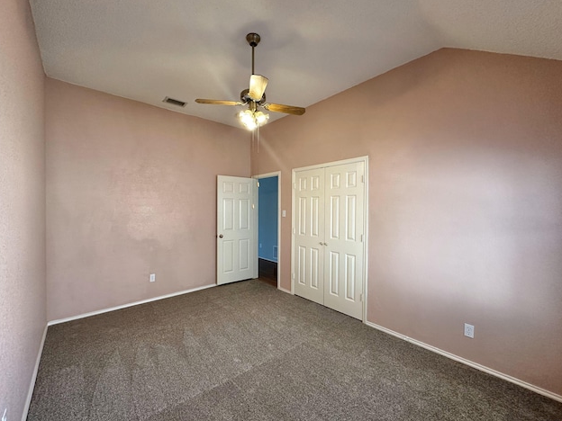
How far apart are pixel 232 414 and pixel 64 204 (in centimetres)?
311

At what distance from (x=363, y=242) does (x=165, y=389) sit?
8.24 feet

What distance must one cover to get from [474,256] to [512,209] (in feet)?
1.68

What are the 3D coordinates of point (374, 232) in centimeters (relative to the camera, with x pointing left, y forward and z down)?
(-115, 297, 27)

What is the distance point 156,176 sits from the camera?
3.73 meters

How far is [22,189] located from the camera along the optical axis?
68.1 inches

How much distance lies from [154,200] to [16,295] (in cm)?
231

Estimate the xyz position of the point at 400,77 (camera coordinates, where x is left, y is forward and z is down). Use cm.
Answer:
(-135, 271, -150)

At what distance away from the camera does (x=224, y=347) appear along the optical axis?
247 centimetres

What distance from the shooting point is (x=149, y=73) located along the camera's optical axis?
2.81 m

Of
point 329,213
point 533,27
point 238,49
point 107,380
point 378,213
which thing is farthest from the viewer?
point 329,213

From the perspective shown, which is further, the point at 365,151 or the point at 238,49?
the point at 365,151

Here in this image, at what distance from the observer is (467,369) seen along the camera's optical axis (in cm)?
218

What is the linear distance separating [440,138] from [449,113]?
0.23 m

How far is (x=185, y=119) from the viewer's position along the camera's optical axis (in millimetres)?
4021

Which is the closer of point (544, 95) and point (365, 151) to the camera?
point (544, 95)

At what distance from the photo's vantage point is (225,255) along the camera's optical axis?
14.5 feet

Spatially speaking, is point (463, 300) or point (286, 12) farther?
point (463, 300)

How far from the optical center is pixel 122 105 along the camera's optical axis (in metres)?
3.43

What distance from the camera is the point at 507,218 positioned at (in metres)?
2.04

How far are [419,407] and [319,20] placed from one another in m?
3.13

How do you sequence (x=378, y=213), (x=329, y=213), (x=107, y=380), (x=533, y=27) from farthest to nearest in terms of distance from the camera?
(x=329, y=213) → (x=378, y=213) → (x=107, y=380) → (x=533, y=27)

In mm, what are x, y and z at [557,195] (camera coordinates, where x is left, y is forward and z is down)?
(-2098, 1829, -113)
